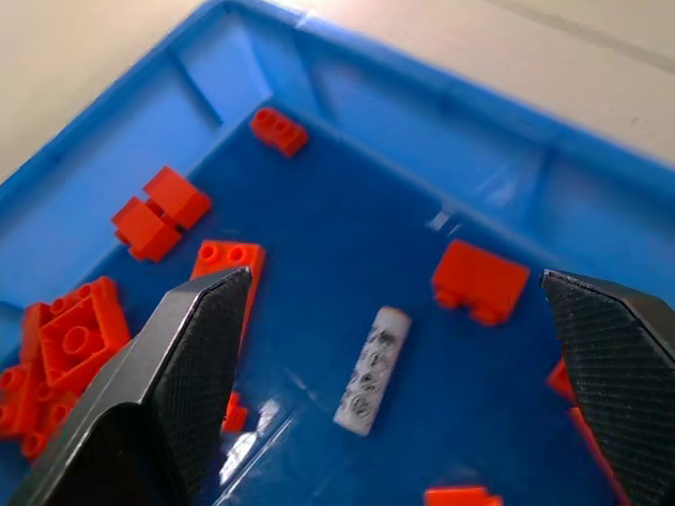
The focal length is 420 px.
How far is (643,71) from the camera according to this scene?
0.188 meters

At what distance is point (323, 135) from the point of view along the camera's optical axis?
0.219 meters

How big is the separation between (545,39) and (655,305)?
0.613 ft

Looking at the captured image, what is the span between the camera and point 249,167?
0.740 ft

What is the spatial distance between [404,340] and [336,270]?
0.143 feet

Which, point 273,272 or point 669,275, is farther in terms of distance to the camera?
point 273,272

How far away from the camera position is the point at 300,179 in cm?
21.3

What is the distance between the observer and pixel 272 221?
8.14 inches

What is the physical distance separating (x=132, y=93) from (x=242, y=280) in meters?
0.161

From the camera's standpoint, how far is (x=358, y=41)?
0.521 ft

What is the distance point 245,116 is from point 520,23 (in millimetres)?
156

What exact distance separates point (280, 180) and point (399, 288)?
8.6cm

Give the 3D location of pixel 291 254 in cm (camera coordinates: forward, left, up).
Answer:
(19.6, 2.1, 0.0)

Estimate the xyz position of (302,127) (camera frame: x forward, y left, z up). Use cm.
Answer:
(22.1, 1.9, 6.6)

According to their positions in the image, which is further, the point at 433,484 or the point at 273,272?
the point at 273,272

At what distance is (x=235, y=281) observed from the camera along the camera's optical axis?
0.299 ft

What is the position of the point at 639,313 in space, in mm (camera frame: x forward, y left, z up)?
(71, -51, -10)

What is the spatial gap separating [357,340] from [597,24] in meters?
0.194

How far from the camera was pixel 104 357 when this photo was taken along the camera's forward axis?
18.1 centimetres

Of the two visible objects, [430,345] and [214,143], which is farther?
[214,143]

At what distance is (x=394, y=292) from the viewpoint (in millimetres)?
175
